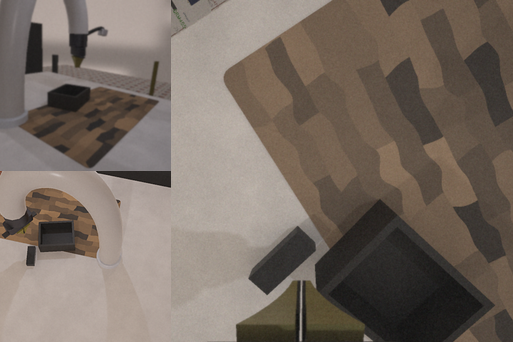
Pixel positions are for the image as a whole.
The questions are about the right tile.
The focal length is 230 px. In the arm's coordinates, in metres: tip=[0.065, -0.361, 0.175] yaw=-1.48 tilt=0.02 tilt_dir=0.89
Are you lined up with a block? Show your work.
Block: at (282, 260)
Where the gripper would land: (303, 222)
Gap right in the picture ~ -0.020 m
Gap up in the picture ~ -0.033 m
Picture right, in the arm's axes = (cos(yaw), sin(yaw)) = (cos(-1.48), sin(-1.48)) = (0.091, -0.996)
Picture up, in the arm's axes = (-sin(yaw), cos(yaw)) = (0.996, 0.091)
Move = gap right * picture right + gap up * picture up = -0.020 * (0.091, -0.996) + (-0.033) * (0.996, 0.091) = (-0.035, 0.017) m
New position = tip + move = (0.065, -0.361) + (-0.035, 0.017) = (0.030, -0.344) m
Length of the move = sqrt((-0.035)**2 + 0.017**2) = 0.039 m
Lined up (within 0.02 m)? 0.039 >= 0.02, so no
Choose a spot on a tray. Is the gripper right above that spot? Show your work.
Tray: at (398, 283)
Where the gripper would land: (303, 222)
Gap right in the picture ~ 0.105 m
Gap up in the picture ~ -0.066 m
Picture right, in the arm's axes = (cos(yaw), sin(yaw)) = (cos(-1.48), sin(-1.48)) = (0.091, -0.996)
Picture up, in the arm's axes = (-sin(yaw), cos(yaw)) = (0.996, 0.091)
Move = gap right * picture right + gap up * picture up = 0.105 * (0.091, -0.996) + (-0.066) * (0.996, 0.091) = (-0.056, -0.111) m
New position = tip + move = (0.065, -0.361) + (-0.056, -0.111) = (0.009, -0.472) m
Length of the move = sqrt((-0.056)**2 + (-0.111)**2) = 0.124 m
Lined up (within 0.02 m)? 0.124 >= 0.02, so no
